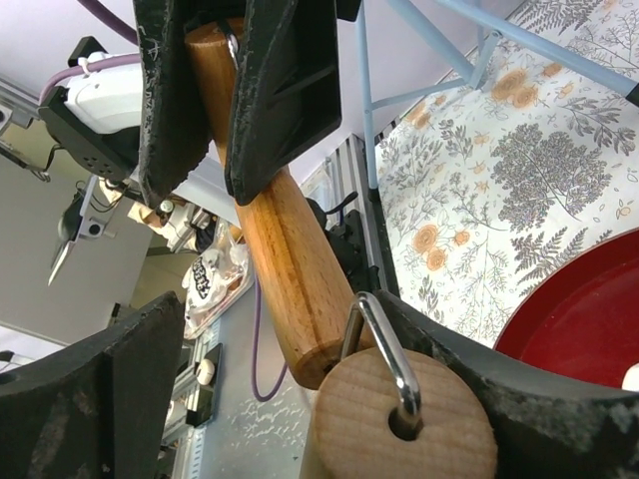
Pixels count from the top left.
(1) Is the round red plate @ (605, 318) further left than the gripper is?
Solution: no
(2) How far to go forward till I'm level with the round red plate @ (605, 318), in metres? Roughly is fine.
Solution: 0.09 metres
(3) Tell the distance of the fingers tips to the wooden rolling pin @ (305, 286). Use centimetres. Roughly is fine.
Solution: 3 centimetres
